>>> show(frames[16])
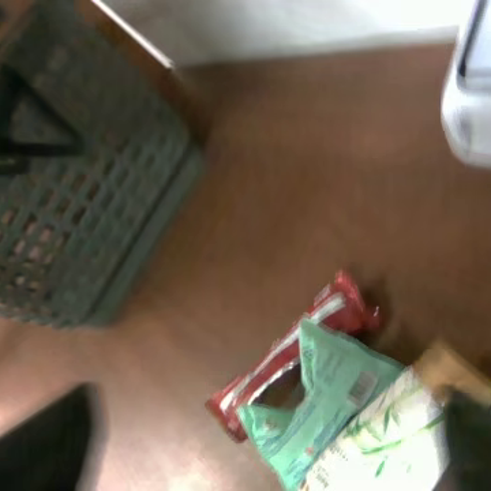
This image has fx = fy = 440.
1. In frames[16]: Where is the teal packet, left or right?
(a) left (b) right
b
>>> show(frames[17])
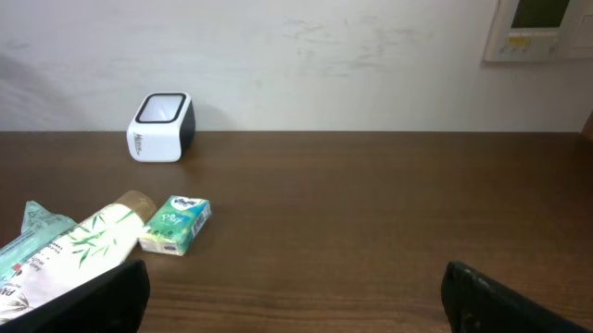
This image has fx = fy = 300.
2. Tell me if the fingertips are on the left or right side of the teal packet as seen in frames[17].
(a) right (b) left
a
